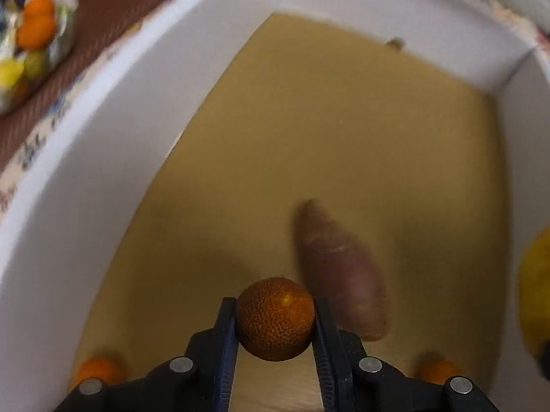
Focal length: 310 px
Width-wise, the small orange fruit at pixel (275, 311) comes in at 2.6cm.
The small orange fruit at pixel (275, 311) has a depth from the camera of 9.8cm.
